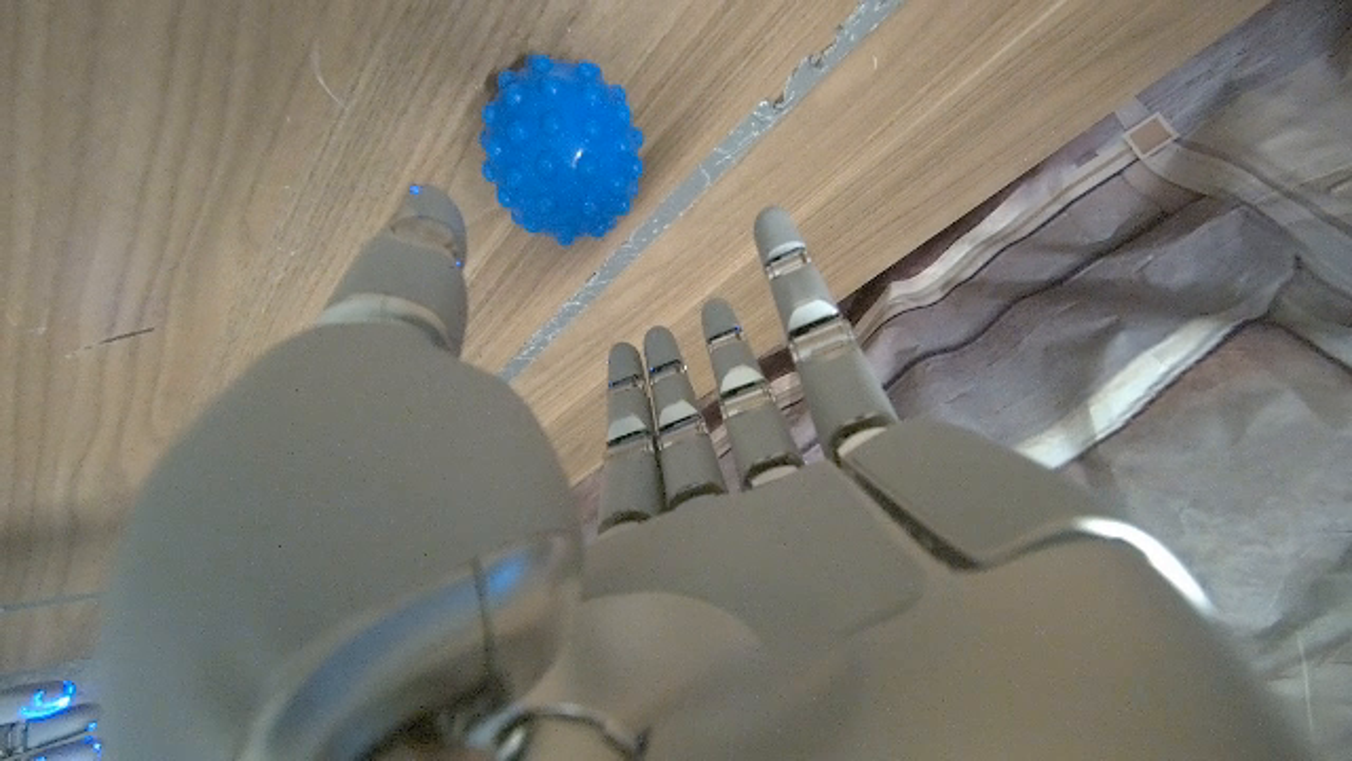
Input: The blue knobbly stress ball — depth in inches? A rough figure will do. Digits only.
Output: 6
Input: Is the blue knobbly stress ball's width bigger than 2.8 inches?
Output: nope
